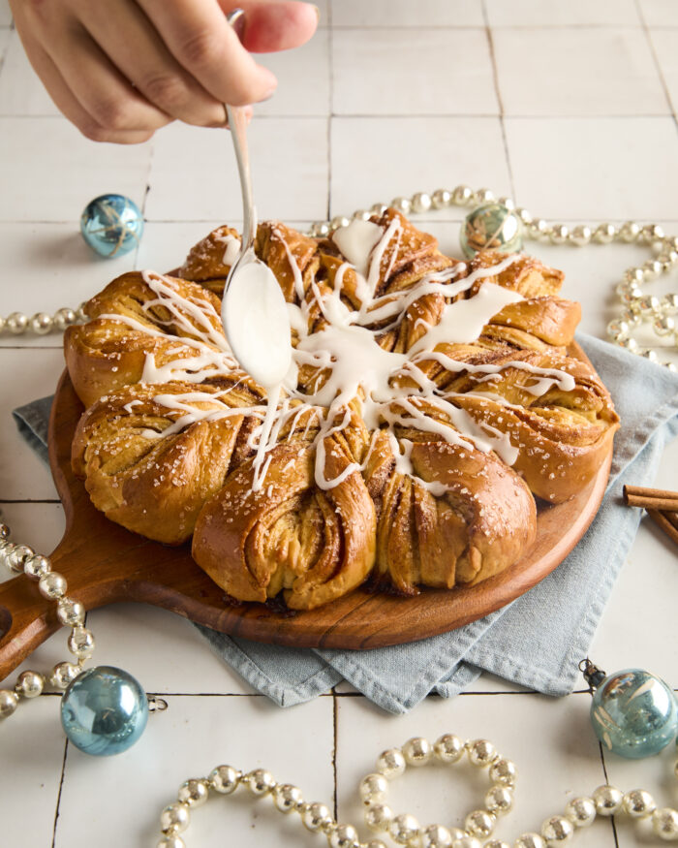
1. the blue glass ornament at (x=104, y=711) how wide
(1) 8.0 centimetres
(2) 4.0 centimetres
2
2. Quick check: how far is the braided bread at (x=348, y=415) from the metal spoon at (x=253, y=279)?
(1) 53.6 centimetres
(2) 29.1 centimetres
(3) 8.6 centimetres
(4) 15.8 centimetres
3
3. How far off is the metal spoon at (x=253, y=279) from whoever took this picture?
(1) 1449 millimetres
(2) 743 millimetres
2
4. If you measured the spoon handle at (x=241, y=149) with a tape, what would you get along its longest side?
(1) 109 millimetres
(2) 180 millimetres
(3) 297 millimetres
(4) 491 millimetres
1
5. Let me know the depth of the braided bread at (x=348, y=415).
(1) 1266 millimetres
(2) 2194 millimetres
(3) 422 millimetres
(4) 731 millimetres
4
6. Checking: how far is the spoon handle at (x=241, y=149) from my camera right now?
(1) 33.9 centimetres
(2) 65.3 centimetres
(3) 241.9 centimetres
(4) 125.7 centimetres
2
